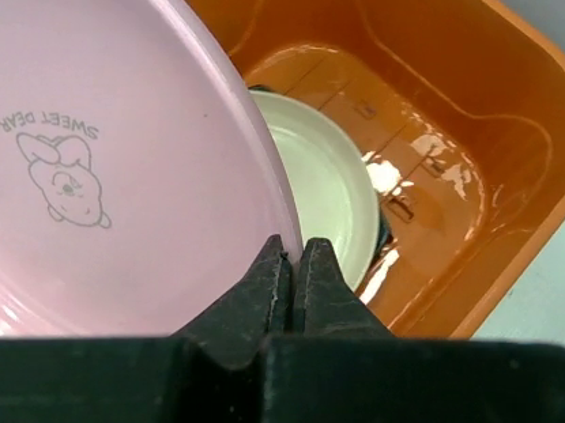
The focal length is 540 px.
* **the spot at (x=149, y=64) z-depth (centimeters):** 15
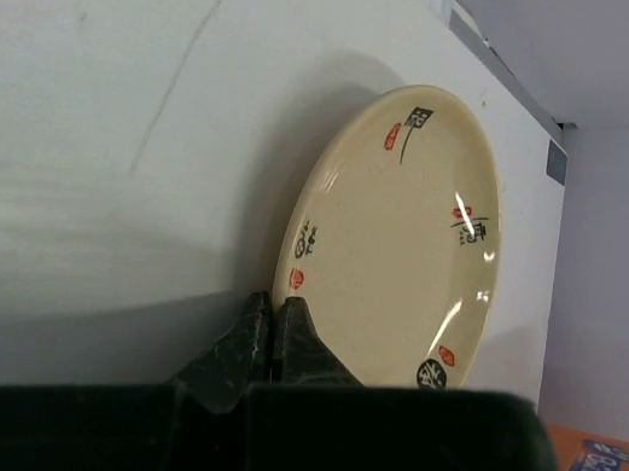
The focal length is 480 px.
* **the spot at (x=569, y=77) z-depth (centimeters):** 44
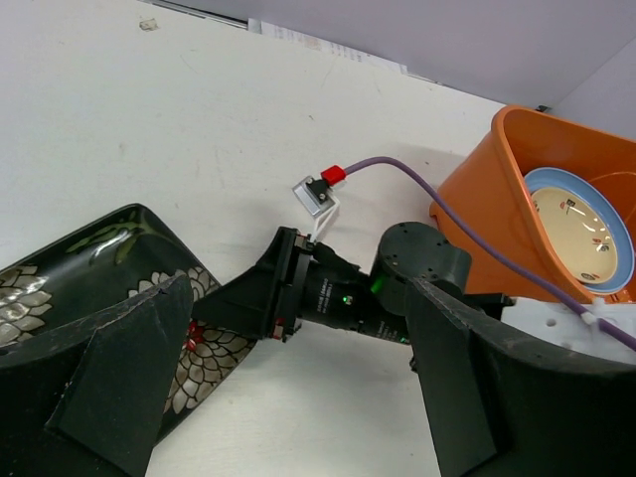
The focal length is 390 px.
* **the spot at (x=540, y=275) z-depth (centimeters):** 38
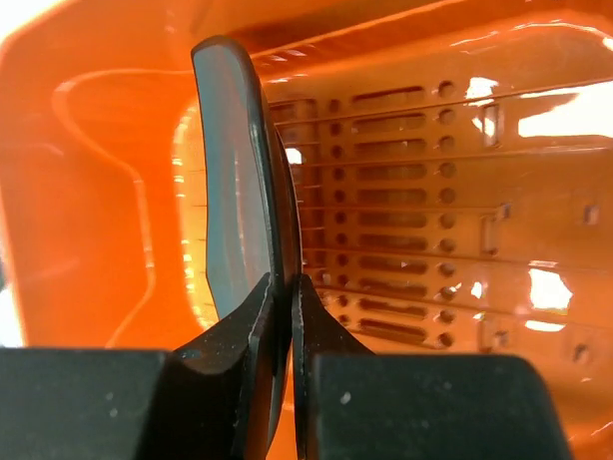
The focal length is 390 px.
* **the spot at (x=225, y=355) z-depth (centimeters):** 7
